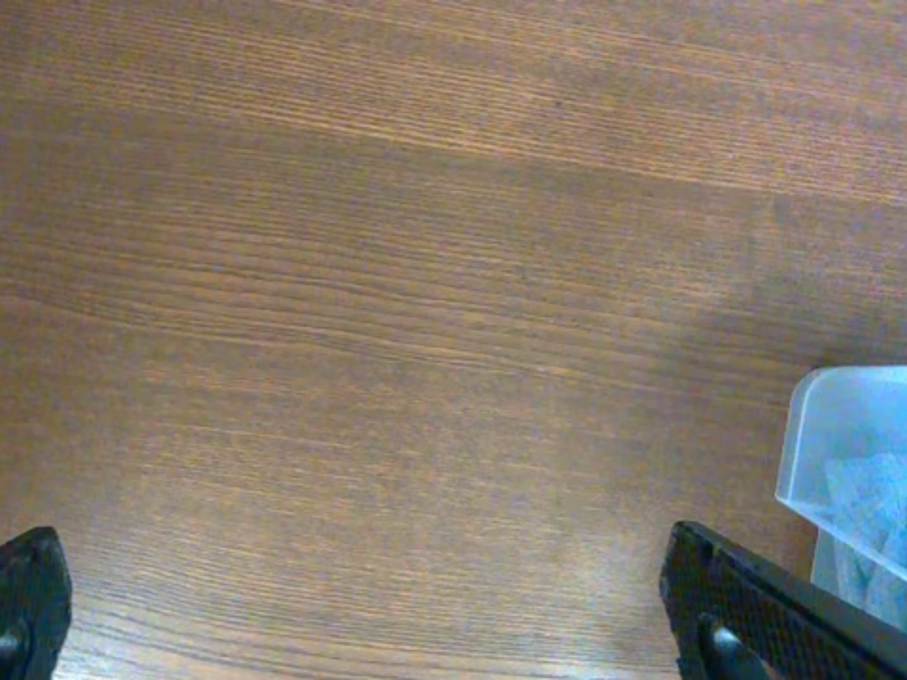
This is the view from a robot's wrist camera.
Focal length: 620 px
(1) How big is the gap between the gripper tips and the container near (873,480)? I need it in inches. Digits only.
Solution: 12
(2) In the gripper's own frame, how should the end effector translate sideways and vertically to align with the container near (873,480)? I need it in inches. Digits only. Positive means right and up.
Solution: (10, -5)
